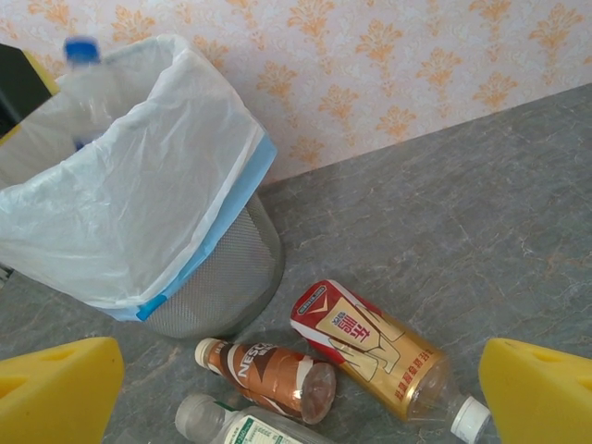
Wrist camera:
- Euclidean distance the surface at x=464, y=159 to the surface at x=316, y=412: 0.373 m
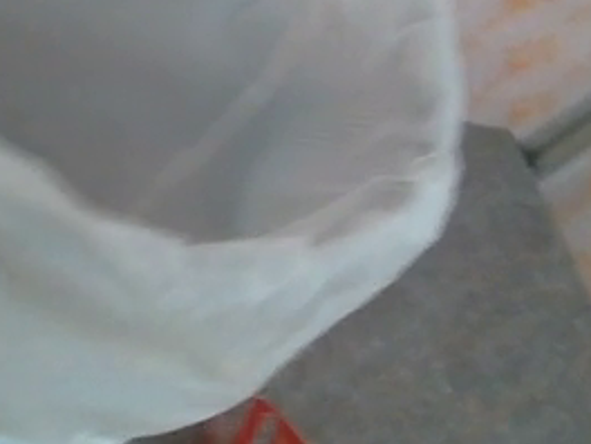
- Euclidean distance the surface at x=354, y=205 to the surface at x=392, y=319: 0.410 m
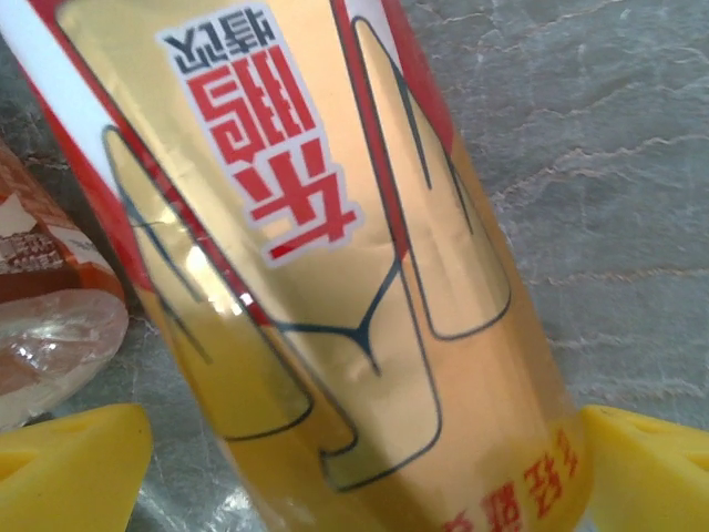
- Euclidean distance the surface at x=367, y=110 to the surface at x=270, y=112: 0.014 m
